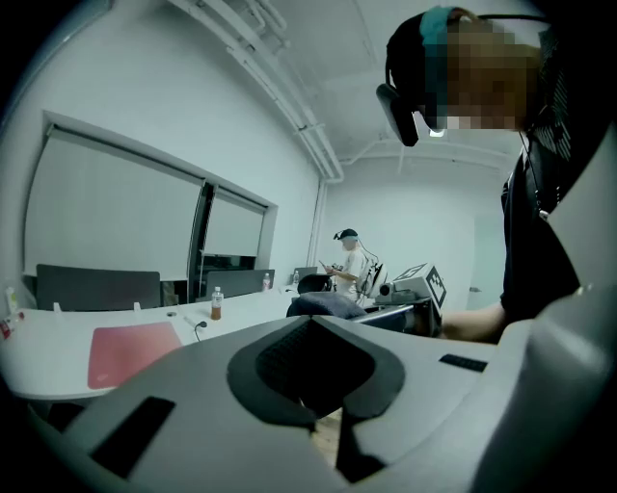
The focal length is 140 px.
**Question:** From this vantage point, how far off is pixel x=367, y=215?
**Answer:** Approximately 8 ft.

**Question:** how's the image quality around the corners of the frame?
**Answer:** dark, with heavy vignetting

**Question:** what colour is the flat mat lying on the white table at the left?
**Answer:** it's a pinkish red.

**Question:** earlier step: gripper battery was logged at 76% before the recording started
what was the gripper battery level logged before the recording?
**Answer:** it was logged at 76%.

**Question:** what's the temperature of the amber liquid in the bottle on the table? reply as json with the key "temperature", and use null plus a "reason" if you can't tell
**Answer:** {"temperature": null, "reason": "can't tell the liquid's temperature from a photo"}

